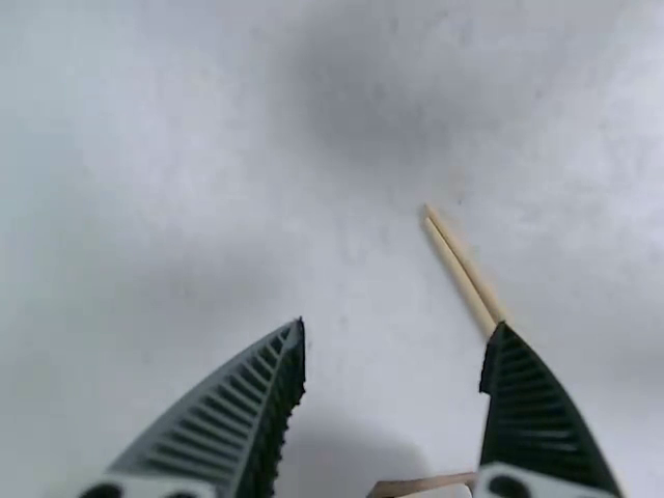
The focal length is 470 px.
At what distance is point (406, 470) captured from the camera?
0.770 feet

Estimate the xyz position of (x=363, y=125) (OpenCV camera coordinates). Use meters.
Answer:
(0.016, -0.064, 0.242)

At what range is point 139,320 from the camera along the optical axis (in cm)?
25.8

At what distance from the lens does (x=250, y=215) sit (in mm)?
250

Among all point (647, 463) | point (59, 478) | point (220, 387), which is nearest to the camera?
point (220, 387)

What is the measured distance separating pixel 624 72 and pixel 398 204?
12.3cm

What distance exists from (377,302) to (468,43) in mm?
138

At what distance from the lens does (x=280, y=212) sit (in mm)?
247

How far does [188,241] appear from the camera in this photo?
25.5cm

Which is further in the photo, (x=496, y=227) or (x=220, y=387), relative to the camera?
(x=496, y=227)

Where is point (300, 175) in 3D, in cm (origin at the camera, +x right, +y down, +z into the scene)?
(-1.7, -3.9, 24.6)

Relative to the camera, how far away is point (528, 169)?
229mm

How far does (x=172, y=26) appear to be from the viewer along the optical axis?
25.9cm

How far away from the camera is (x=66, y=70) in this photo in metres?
0.268

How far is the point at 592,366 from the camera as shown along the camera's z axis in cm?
22.3

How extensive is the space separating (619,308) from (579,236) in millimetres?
39

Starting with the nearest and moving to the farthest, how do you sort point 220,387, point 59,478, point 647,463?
1. point 220,387
2. point 647,463
3. point 59,478

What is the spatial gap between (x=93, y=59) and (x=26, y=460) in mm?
231

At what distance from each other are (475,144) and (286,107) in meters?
0.099

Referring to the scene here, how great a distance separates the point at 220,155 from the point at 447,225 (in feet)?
0.412

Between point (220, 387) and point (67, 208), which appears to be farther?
point (67, 208)

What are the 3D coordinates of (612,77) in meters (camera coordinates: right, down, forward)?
(0.134, -0.083, 0.225)
